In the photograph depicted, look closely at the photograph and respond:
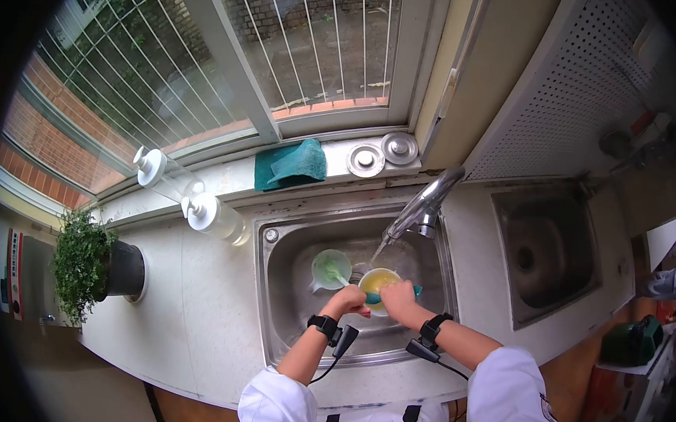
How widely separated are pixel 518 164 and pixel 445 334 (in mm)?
435

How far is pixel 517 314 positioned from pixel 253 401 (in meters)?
0.641

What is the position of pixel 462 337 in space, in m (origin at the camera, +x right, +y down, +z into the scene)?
(0.208, 0.215, 0.324)

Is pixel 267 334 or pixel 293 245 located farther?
pixel 293 245

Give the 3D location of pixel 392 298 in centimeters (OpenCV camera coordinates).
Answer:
(11.5, 18.6, 47.7)

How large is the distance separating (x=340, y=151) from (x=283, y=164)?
0.131 metres

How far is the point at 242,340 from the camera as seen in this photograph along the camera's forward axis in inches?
20.83

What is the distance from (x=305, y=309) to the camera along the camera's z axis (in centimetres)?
68.9

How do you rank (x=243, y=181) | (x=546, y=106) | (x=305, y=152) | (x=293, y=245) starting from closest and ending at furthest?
1. (x=546, y=106)
2. (x=305, y=152)
3. (x=243, y=181)
4. (x=293, y=245)

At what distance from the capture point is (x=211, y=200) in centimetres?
46.5

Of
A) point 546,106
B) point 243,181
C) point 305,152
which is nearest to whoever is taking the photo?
point 546,106

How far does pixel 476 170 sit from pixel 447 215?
145 millimetres

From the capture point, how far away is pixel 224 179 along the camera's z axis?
0.564 metres

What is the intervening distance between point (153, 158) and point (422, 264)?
0.769 meters

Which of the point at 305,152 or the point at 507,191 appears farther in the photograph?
the point at 507,191

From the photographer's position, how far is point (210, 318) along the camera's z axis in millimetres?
555

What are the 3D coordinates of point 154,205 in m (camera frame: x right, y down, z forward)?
(-0.562, -0.025, 0.572)

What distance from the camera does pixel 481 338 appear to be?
1.021 ft

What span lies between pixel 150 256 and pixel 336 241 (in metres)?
0.685

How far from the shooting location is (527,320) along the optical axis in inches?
17.61

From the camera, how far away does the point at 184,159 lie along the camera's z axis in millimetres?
521

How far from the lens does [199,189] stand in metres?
0.581
